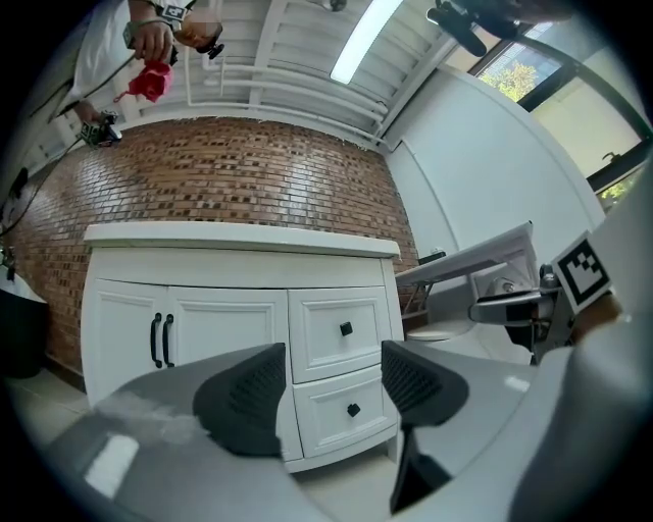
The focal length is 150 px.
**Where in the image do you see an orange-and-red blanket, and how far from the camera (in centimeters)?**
I can't see the orange-and-red blanket here.

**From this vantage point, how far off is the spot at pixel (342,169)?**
The camera is 135.7cm from the spot at pixel (342,169).

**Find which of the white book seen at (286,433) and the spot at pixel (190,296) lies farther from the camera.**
I can't find the white book in this picture.

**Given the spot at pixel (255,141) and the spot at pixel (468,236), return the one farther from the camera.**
The spot at pixel (255,141) is further away.

